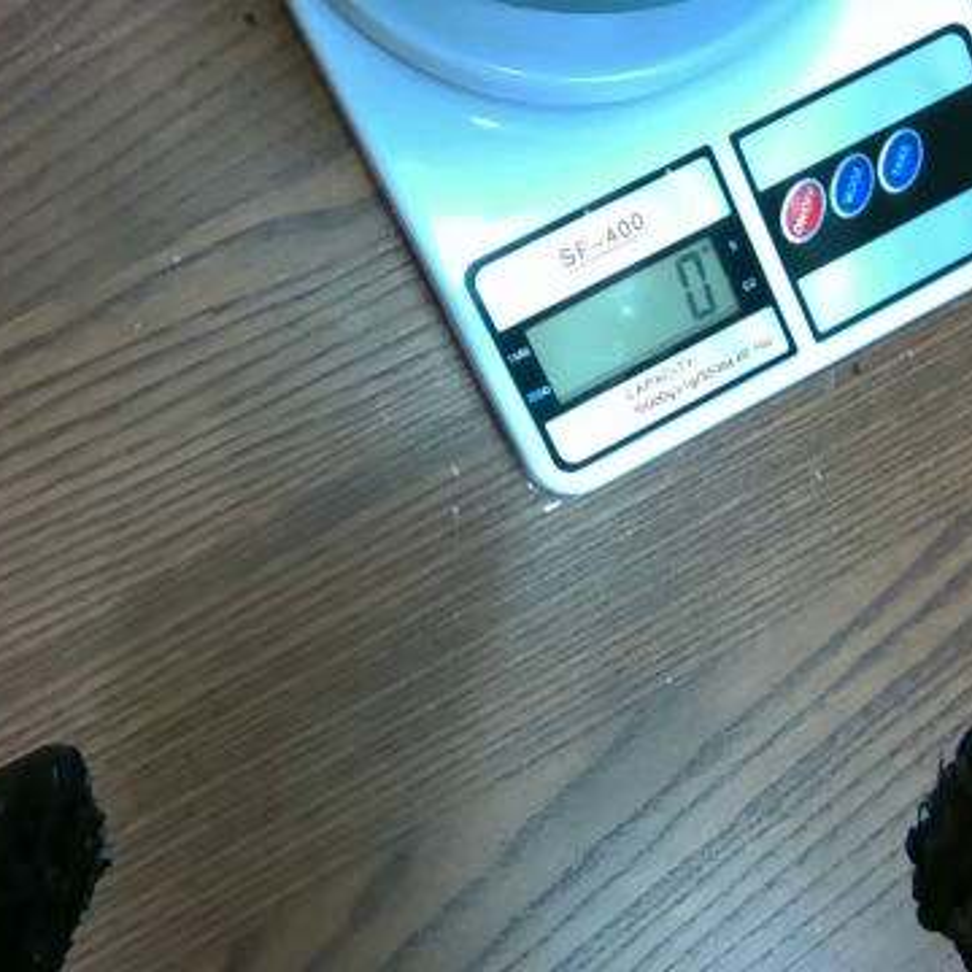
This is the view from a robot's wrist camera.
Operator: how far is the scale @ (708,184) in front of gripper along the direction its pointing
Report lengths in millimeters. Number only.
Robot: 152
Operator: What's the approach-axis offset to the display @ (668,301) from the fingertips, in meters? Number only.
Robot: 0.142
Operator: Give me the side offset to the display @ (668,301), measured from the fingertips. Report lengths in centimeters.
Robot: 3.5 right
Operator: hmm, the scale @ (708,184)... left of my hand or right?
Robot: right
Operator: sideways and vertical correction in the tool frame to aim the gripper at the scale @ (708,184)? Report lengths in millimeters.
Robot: 44 right; 45 up
